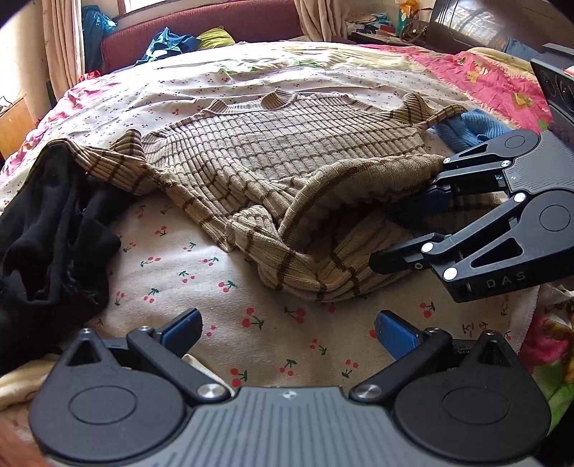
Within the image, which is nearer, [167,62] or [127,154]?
[127,154]

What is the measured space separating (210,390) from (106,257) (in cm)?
20.3

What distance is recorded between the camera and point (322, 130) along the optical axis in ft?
1.164

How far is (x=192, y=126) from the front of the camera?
0.373 m

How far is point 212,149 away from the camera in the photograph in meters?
0.324

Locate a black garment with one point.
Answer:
(53, 234)

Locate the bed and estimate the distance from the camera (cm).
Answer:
(222, 341), 17.7 cm

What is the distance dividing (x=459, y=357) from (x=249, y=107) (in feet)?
1.515

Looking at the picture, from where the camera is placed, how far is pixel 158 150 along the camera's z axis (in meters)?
0.322

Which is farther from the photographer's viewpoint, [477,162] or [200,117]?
[200,117]

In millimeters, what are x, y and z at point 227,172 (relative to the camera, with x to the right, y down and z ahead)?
(-66, -83, 274)

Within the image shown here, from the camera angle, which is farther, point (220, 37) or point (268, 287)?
point (220, 37)

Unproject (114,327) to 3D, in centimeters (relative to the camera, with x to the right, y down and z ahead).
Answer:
(-13.9, 6.3, 17.5)

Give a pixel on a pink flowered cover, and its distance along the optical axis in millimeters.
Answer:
(481, 77), 579 millimeters

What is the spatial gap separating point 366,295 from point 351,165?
3.97 inches

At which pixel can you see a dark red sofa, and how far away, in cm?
(201, 26), 146.2 cm

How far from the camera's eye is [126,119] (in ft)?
1.268

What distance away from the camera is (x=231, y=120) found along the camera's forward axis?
0.378m

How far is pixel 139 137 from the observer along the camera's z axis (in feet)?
0.860

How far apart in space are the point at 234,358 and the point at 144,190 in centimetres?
20.1

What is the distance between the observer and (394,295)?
20.0cm
